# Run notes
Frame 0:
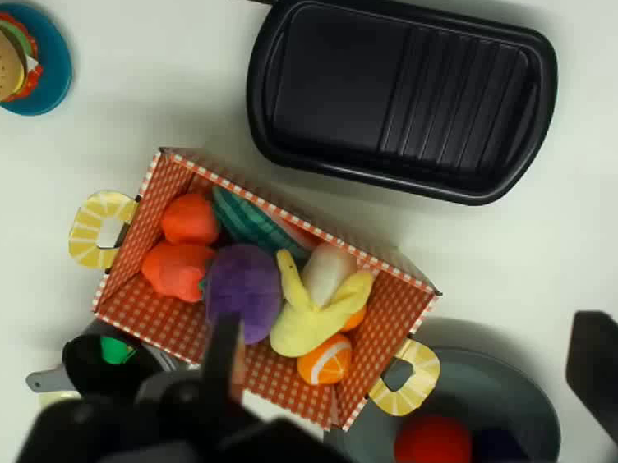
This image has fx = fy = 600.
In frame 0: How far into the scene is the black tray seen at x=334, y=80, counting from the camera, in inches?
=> About 21.6 inches.
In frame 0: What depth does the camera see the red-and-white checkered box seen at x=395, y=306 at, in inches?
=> About 22.0 inches.
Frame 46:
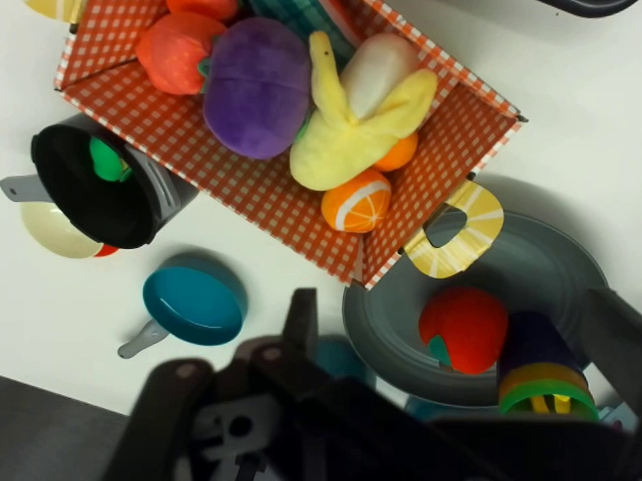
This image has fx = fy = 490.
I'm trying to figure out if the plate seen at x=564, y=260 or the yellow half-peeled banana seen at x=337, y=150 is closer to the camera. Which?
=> The yellow half-peeled banana.
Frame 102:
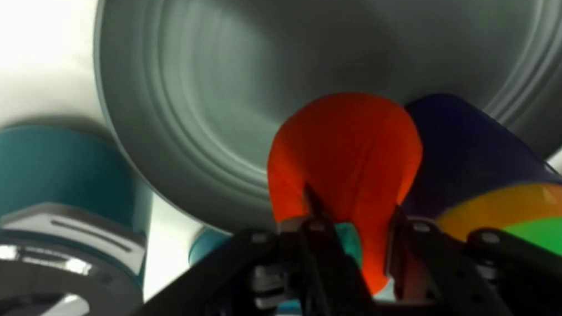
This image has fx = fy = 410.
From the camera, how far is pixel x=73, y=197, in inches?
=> About 7.2 inches.
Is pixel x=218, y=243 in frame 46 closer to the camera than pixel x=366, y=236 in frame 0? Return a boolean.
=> True
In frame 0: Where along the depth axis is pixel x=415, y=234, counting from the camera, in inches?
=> About 23.5 inches.
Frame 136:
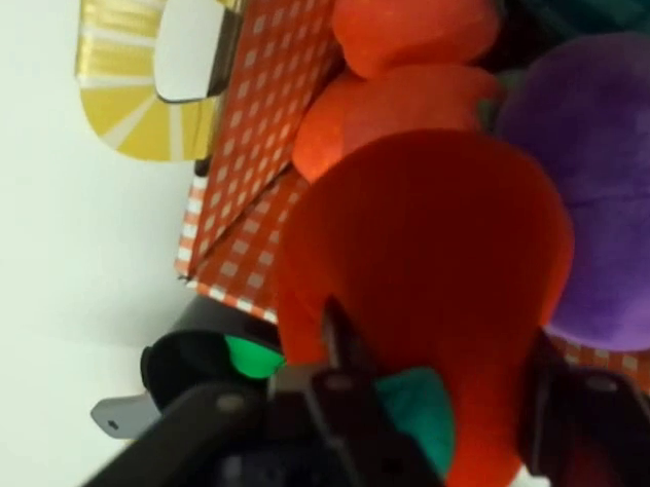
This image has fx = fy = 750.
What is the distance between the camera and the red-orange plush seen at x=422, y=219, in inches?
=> About 6.1 inches.
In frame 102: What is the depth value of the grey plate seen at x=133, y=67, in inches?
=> About 6.9 inches.
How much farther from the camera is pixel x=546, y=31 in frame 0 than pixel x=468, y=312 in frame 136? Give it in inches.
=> 14.8 inches.
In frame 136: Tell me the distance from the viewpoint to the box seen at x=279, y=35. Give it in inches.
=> About 9.4 inches.
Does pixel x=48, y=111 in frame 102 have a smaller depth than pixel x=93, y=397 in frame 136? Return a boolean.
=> True
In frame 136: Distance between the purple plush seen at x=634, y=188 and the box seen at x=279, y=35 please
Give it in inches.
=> About 4.5 inches.
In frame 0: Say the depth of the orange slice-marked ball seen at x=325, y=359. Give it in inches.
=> About 22.2 inches.
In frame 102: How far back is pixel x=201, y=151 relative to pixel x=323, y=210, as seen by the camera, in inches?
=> About 3.2 inches.
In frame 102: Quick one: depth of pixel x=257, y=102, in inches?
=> About 8.5 inches.
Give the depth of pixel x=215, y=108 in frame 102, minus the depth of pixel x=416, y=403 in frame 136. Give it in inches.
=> 3.1 inches.
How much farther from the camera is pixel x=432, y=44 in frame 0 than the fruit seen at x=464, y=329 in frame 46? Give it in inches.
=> 4.1 inches.
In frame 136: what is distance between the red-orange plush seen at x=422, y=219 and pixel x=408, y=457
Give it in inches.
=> About 2.6 inches.
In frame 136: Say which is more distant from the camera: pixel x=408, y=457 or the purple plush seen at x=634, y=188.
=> The purple plush seen at x=634, y=188.
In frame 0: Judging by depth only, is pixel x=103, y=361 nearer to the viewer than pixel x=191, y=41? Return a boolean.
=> False
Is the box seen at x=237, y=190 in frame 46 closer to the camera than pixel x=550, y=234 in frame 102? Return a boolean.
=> False
